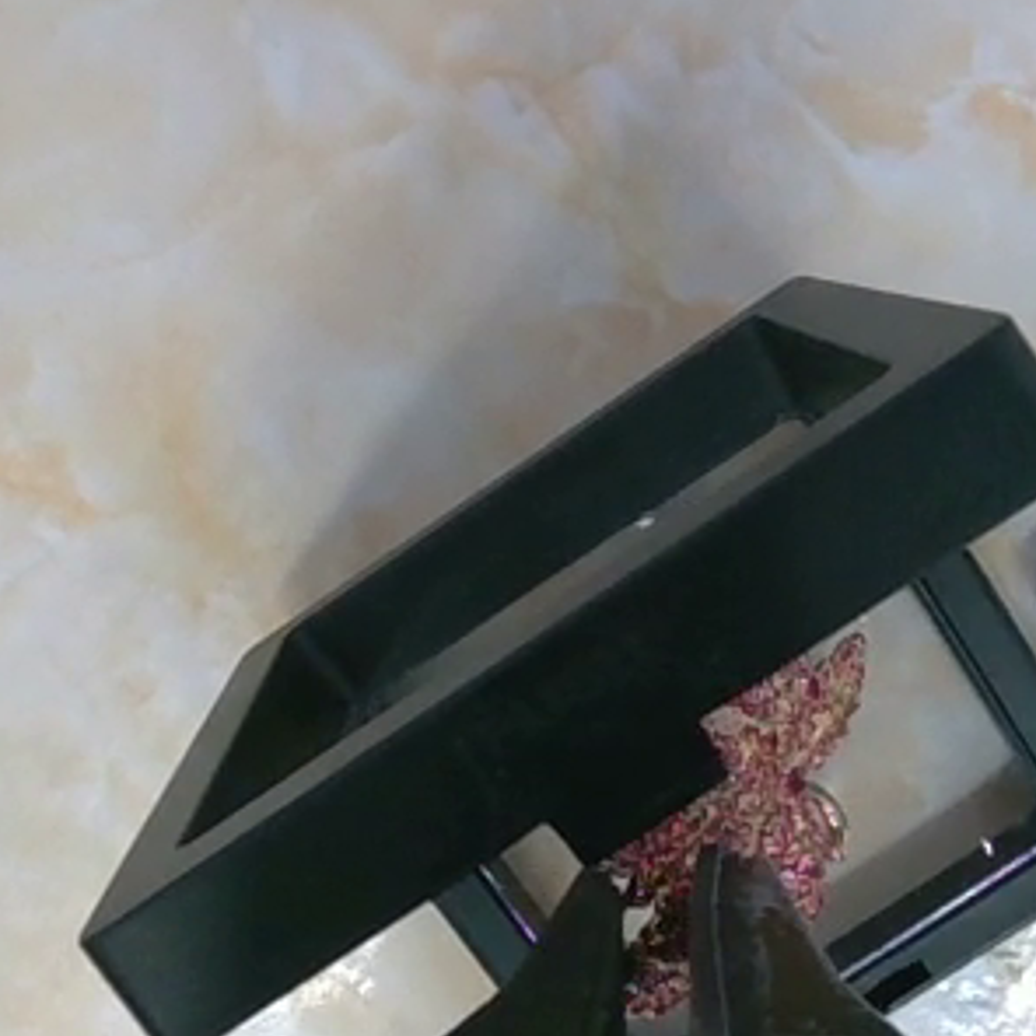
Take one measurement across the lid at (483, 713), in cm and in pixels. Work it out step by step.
Actual size ≈ 6.7 cm
Opposite edges: (103, 975), (1023, 343)
Size in pixels = √((1023 − 103)² + (975 − 343)²) = 1116 px
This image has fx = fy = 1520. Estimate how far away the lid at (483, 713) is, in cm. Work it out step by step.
Depth = focal length × actual size / size in pixels = 1520 × 6.7 / 1116 = 9.1 cm
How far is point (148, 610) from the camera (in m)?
0.167
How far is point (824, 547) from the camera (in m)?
0.089
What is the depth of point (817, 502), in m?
0.088
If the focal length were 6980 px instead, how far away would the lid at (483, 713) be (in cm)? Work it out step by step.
Depth = focal length × actual size / size in pixels = 6980 × 6.7 / 1116 = 41.9 cm
